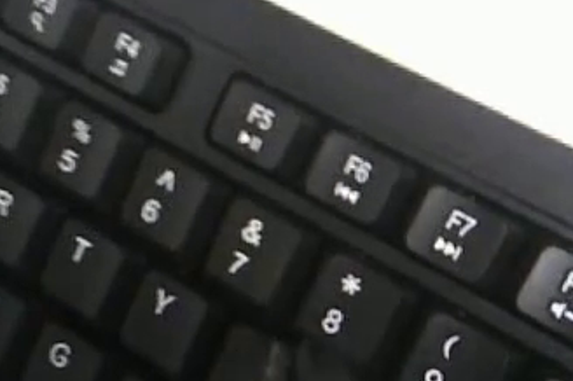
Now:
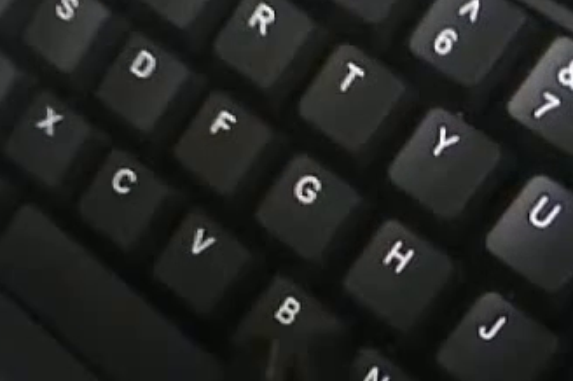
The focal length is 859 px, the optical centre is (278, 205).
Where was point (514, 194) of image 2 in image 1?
[223, 343]
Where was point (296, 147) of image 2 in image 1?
[45, 317]
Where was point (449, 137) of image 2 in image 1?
[167, 297]
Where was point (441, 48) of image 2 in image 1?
[148, 216]
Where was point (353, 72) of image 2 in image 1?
[82, 244]
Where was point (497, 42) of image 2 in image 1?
[188, 209]
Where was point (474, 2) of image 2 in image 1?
[168, 174]
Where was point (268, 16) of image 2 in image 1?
[6, 200]
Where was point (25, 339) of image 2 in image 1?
out of view
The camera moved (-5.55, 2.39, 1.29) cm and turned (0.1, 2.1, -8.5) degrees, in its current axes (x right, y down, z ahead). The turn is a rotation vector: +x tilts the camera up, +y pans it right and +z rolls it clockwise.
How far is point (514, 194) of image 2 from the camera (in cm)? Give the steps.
In image 1: (223, 343)
Lens distortion: small
With the camera's turn undone = (223, 343) rotated by (-0.1, -2.1, 8.5) degrees = (171, 333)
Disparity in x = 171 − 514 = -343 px
Pixels from centre = 171 − 278 = -107 px
Depth = (focal length × move right − pixels from centre × move ahead) / disparity = (859 × (-5.55) − (-107) × 1.29) / (-343) = (-4767.45 − (-138.03)) / (-343) = -4629.42 / (-343) = 13.5 cm
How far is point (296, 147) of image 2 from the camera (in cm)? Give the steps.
In image 1: (45, 317)
Lens distortion: small
With the camera's turn undone = (45, 317) rotated by (-0.1, -2.1, 8.5) degrees = (-3, 281)
Disparity in x = -3 − 296 = -299 px
Pixels from centre = -3 − 278 = -281 px
Depth = (focal length × move right − pixels from centre × move ahead) / disparity = (859 × (-5.55) − (-281) × 1.29) / (-299) = (-4767.45 − (-362.49)) / (-299) = -4404.96 / (-299) = 14.7 cm
